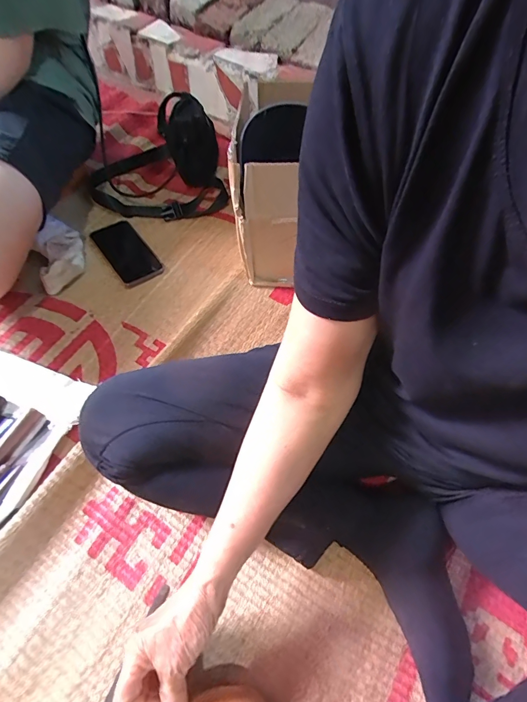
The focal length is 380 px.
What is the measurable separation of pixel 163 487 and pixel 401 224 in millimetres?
343

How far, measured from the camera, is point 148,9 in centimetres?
90.4

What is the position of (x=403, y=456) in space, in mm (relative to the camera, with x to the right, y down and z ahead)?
(135, 102, 371)

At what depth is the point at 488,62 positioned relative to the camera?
151 mm

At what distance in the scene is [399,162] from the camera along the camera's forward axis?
0.588ft

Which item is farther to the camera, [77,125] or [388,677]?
[77,125]

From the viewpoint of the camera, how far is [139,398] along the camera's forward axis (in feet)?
1.350

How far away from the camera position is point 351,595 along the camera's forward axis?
17.25 inches

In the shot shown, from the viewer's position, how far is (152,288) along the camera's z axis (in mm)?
663

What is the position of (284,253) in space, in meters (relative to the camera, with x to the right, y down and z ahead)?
(0.032, -0.154, 0.607)

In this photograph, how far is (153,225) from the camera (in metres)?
0.737

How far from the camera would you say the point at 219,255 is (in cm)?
71.1

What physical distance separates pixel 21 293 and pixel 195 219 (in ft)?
1.095

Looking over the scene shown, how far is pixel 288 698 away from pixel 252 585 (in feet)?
0.346

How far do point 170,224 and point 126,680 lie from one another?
2.212ft

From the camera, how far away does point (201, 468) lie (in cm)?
40.7

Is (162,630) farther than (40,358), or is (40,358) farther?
(40,358)

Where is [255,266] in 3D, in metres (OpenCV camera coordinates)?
(-0.013, -0.142, 0.643)

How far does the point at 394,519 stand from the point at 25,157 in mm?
732

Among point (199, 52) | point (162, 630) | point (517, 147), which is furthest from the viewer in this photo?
point (199, 52)

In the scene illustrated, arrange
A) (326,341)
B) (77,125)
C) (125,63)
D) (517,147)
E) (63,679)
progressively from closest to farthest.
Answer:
(517,147)
(326,341)
(63,679)
(77,125)
(125,63)

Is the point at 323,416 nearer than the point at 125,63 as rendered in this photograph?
Yes

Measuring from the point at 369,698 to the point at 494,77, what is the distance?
1.716 ft
